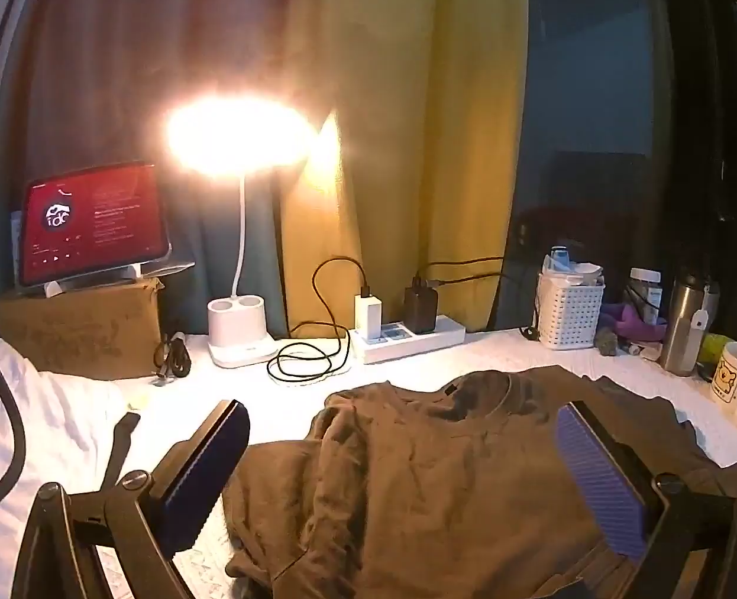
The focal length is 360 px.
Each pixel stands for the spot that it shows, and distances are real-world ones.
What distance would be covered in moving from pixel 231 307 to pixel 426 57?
1.590ft

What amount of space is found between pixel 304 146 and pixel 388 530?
0.453 m

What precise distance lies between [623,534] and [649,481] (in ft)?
0.044

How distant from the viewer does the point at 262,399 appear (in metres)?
0.430

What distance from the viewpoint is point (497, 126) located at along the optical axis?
1.515 ft

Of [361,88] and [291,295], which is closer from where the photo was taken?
[361,88]

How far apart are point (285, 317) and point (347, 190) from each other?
0.780 feet

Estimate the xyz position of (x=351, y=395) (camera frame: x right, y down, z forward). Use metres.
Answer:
(-0.021, 0.114, 0.422)

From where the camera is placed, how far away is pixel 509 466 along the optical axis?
1.029ft

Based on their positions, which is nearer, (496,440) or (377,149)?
(496,440)

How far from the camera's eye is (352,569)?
214 mm

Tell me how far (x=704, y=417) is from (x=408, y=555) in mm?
438

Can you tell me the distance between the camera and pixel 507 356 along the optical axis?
1.772 ft

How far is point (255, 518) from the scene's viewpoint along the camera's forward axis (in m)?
0.231

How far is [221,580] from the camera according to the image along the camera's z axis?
19.3 cm

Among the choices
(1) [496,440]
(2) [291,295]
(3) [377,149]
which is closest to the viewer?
(1) [496,440]

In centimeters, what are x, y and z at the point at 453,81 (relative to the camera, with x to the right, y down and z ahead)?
(11.9, -32.1, 45.6)

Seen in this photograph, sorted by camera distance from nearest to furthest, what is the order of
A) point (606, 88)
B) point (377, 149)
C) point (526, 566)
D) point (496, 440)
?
point (526, 566)
point (496, 440)
point (377, 149)
point (606, 88)

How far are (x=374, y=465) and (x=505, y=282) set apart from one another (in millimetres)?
407

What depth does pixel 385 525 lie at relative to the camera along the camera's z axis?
25.7cm

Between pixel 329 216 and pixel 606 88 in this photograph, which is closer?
pixel 329 216

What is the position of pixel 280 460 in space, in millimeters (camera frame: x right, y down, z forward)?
(-81, 143, 297)

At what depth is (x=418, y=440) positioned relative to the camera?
1.184ft
